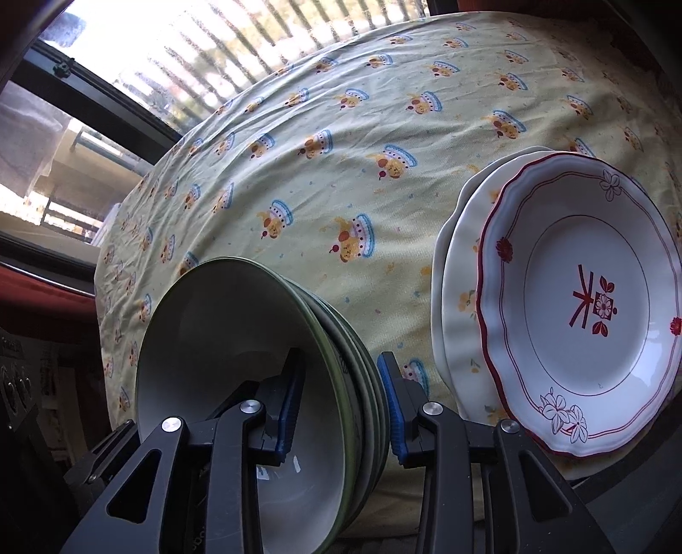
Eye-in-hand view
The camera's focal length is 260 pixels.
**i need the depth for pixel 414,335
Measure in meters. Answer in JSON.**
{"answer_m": 0.163}

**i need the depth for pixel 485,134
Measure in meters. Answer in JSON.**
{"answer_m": 0.169}

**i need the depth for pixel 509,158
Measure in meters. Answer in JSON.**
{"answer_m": 0.126}

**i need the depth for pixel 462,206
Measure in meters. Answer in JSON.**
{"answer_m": 0.134}

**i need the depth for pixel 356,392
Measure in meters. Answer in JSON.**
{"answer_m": 0.078}

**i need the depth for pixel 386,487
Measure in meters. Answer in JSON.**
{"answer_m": 0.147}

